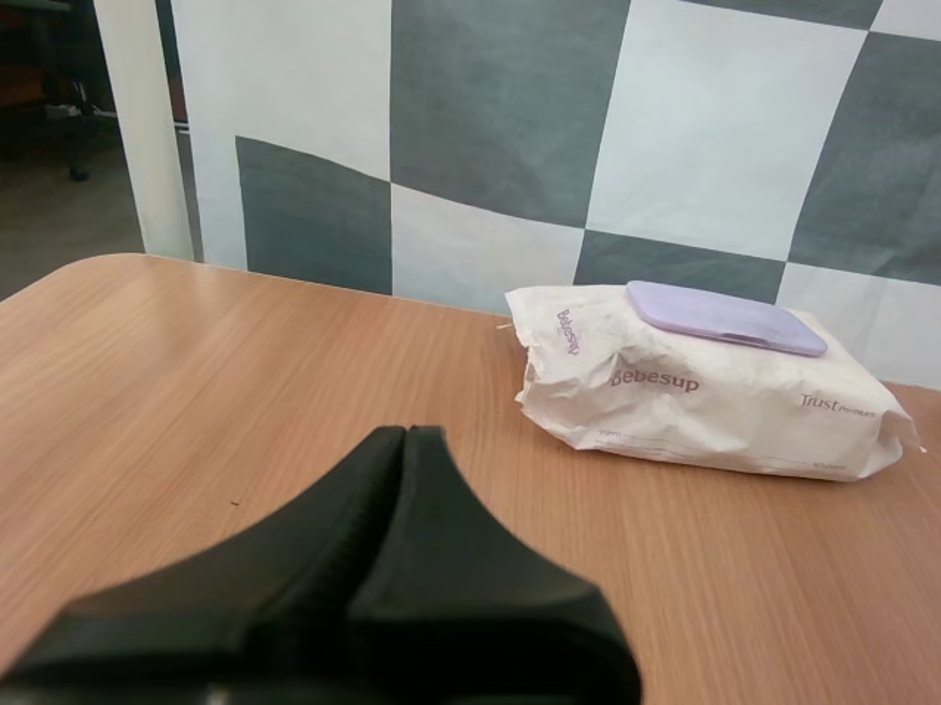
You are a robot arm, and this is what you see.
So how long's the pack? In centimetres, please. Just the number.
20.0
